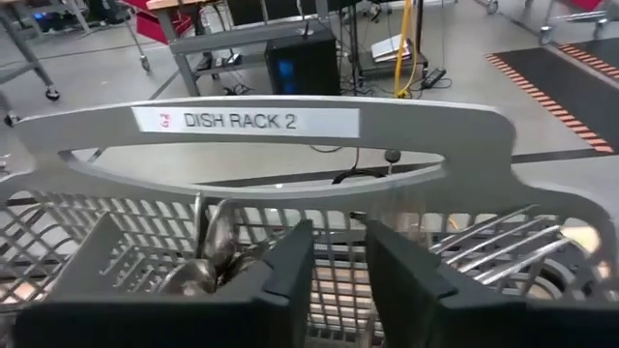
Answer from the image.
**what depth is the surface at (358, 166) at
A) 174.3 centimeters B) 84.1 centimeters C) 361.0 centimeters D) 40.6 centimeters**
A)

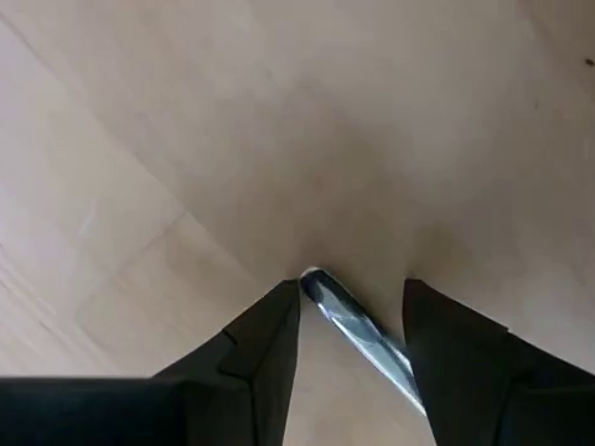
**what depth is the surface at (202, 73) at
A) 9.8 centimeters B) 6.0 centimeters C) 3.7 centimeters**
A)

